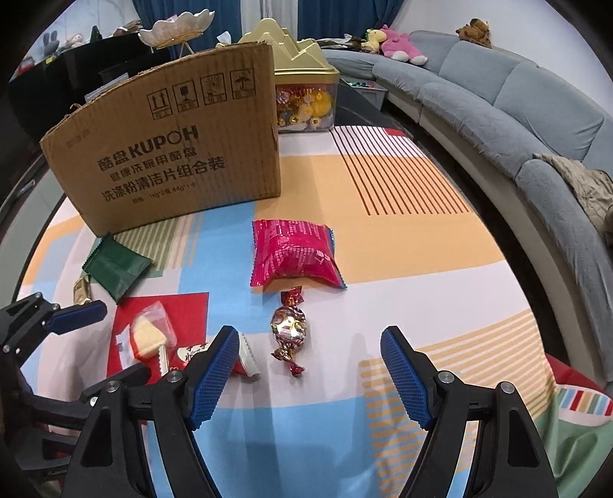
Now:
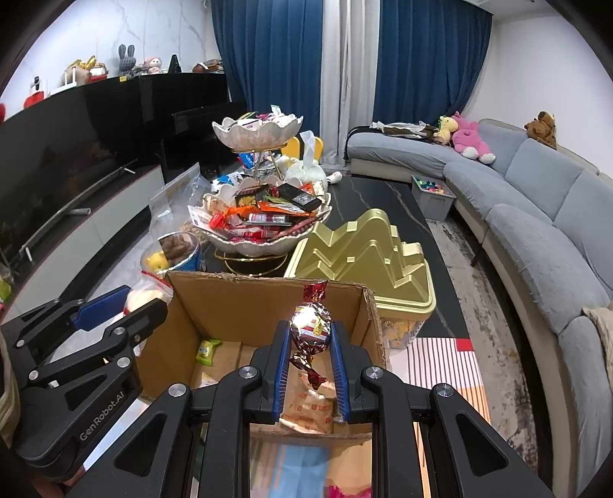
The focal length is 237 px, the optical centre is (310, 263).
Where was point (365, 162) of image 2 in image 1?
hidden
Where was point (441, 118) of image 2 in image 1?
[369, 30]
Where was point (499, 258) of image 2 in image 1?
[437, 128]
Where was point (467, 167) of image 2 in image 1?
[396, 63]
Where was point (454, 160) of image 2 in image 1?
[383, 61]
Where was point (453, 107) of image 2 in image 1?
[381, 21]
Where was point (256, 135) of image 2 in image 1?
[175, 27]
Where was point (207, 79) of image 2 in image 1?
[128, 39]
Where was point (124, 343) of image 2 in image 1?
on the gripper
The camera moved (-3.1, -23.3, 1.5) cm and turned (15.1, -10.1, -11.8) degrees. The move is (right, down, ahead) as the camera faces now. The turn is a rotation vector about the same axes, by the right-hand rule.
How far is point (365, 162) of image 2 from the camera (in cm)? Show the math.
Same point in image 1: hidden, so can't triangulate
Depth: about 161.2 cm
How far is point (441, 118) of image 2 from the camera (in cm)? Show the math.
Same point in image 1: (369, 30)
Lens distortion: too large to triangulate
Depth: about 176.3 cm
